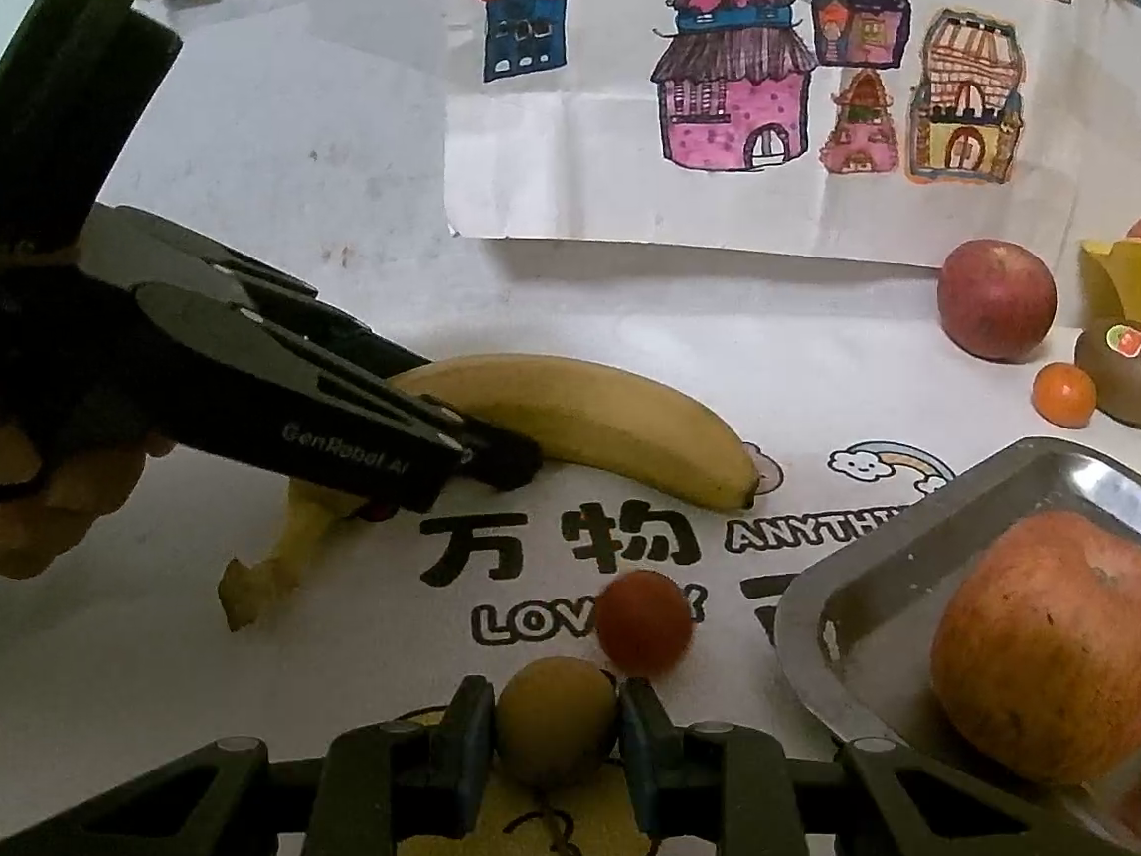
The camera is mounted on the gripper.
the cherry tomato located at (645,624) compared to the apple located at (1059,646), nearer - The apple
the cherry tomato located at (645,624) width - 0.025 meters
farther object (the small round yellow-brown fruit located at (555,720) | the metal tray located at (868,588)) - The metal tray
the metal tray located at (868,588) to the small round yellow-brown fruit located at (555,720) straight line - 0.118 meters
